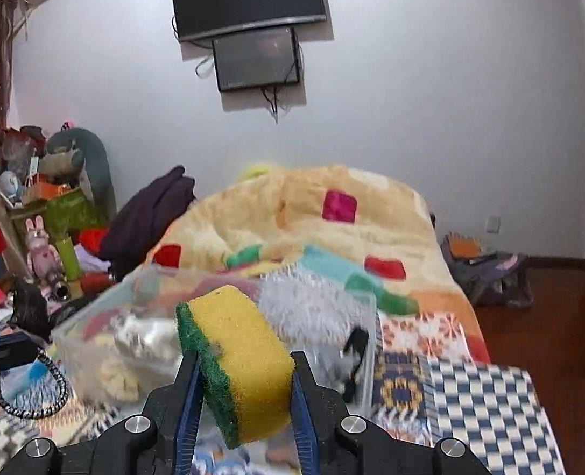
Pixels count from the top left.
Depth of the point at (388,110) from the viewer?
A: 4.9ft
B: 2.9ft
A
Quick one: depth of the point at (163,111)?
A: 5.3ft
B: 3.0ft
A
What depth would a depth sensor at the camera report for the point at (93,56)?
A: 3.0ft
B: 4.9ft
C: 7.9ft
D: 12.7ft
B
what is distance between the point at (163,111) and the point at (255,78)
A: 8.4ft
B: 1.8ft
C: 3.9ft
B
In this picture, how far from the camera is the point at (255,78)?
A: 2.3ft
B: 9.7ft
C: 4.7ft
C
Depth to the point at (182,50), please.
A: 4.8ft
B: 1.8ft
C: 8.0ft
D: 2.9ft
A
